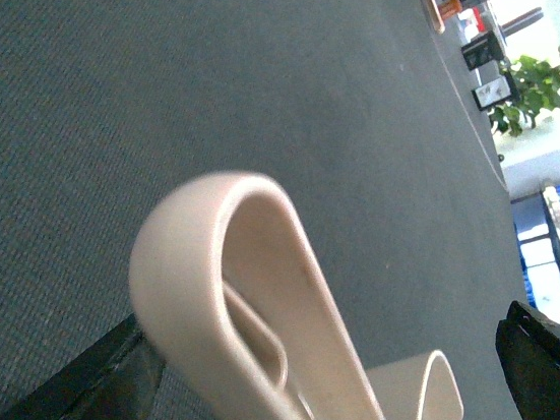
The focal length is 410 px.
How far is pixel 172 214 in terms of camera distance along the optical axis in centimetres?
6.9

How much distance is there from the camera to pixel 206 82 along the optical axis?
0.218 metres

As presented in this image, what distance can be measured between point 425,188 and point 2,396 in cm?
48.4

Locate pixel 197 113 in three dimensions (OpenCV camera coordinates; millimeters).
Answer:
(-40, -47, 203)

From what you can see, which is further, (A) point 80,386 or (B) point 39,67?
(B) point 39,67

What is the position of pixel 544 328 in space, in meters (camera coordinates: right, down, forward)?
(0.056, 0.025, 0.083)

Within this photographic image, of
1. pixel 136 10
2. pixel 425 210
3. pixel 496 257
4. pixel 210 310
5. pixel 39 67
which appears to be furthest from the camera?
pixel 496 257

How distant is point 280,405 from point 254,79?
0.225m

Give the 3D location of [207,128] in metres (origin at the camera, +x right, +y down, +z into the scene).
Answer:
(-0.036, -0.040, 0.205)

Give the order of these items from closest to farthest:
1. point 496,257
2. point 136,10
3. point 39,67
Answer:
point 39,67 < point 136,10 < point 496,257

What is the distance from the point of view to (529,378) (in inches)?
3.41

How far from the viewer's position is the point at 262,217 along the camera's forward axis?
0.073 metres

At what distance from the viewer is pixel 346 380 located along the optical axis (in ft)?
0.286

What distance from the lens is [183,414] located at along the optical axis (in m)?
0.142

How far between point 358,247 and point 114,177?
0.625ft

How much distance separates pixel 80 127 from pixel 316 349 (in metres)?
0.119

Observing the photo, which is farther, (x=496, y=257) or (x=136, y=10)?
(x=496, y=257)

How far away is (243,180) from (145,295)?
2.5 centimetres

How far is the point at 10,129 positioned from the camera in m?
0.131

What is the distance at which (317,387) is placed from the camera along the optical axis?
0.293 ft

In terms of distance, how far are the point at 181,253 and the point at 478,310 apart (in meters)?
0.548

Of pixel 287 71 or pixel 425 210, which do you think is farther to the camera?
pixel 425 210

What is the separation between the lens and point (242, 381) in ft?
0.210
